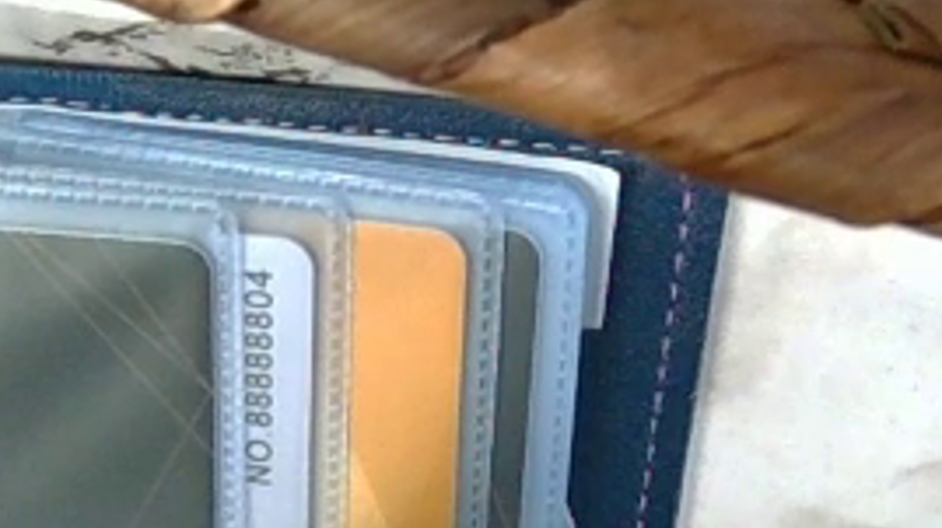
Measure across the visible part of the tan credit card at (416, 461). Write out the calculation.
Real size ≈ 1.1 cm
Opposite edges: (351, 459), (459, 463)
Apparent size = sqrt((459 - 351)^2 + (463 - 459)^2) = 108 px
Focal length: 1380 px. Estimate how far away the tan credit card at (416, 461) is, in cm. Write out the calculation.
Depth = focal length * real size / apparent size = 1380 * 1.1 / 108 = 14.1 cm
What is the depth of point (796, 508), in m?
0.139
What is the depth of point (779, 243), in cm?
12.7
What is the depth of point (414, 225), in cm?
12.5
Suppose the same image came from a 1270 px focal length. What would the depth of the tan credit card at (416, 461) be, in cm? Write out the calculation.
Depth = focal length * real size / apparent size = 1270 * 1.1 / 108 = 12.9 cm
